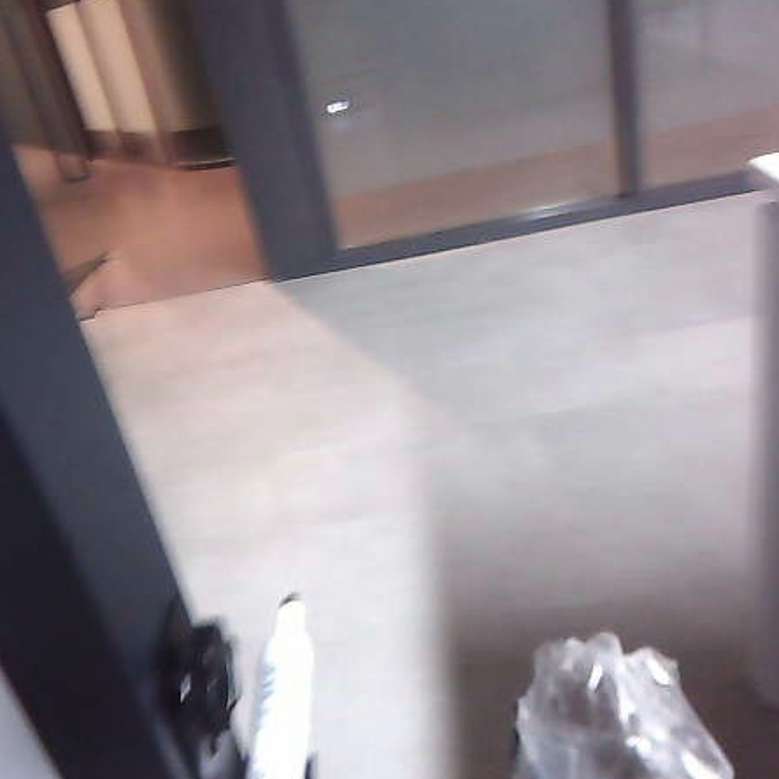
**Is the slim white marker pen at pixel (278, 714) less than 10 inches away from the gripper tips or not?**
Yes.

